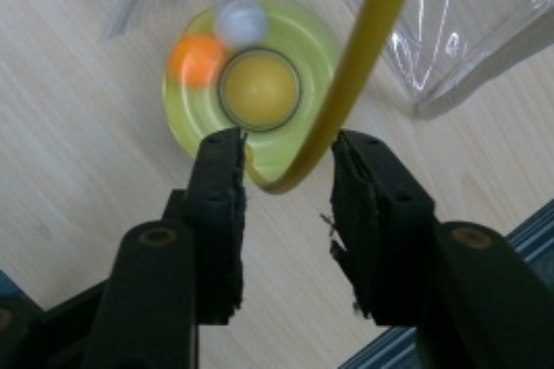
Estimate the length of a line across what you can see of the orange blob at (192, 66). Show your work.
True size ≈ 2.3 cm
Edge pixels: (185, 85), (206, 36)
Size in the image = √((206 − 185)² + (85 − 36)²) = 53 px
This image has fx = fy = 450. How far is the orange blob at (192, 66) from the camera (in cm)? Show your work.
Depth = focal length × true size ÷ size in the image = 450 × 2.3 ÷ 53 = 19.5 cm
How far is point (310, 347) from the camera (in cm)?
29.9
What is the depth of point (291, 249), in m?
0.282
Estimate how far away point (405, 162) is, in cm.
28.4
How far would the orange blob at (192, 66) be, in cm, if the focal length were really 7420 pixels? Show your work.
Depth = focal length × true size ÷ size in the image = 7420 × 2.3 ÷ 53 = 322.0 cm
